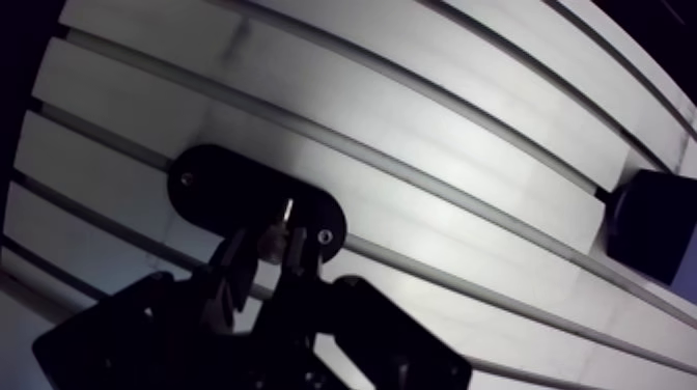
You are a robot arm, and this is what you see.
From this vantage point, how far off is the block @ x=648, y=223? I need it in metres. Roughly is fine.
~0.22 meters
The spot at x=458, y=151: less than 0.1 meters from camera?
no
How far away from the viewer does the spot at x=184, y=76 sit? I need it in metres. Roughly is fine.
~0.21 meters
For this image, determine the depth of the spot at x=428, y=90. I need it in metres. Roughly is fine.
~0.22 meters
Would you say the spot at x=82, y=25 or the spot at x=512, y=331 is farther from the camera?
the spot at x=512, y=331
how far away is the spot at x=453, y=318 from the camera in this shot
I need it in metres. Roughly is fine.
~0.25 meters
